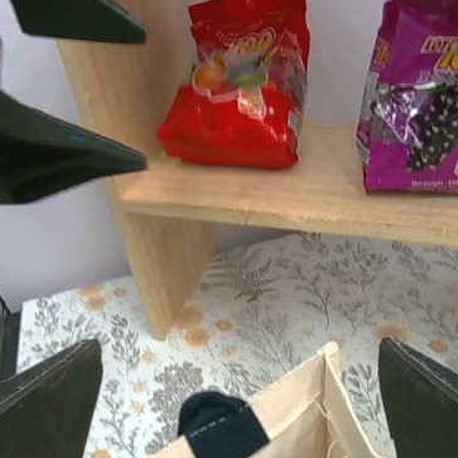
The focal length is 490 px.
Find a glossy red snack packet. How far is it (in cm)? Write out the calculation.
Position in the image: (238, 111)
Edges: (193, 69), (306, 80)
Apparent size = sqrt((306 - 193)**2 + (80 - 69)**2) = 114 px
True size ~ 11.6 cm
Depth = focal length * true size / apparent size = 490 * 11.6 / 114 = 49.9 cm
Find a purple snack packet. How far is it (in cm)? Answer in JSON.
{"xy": [454, 65], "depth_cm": 38.0}
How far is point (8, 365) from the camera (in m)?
0.641
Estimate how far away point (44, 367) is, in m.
0.116
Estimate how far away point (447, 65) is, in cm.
38.0
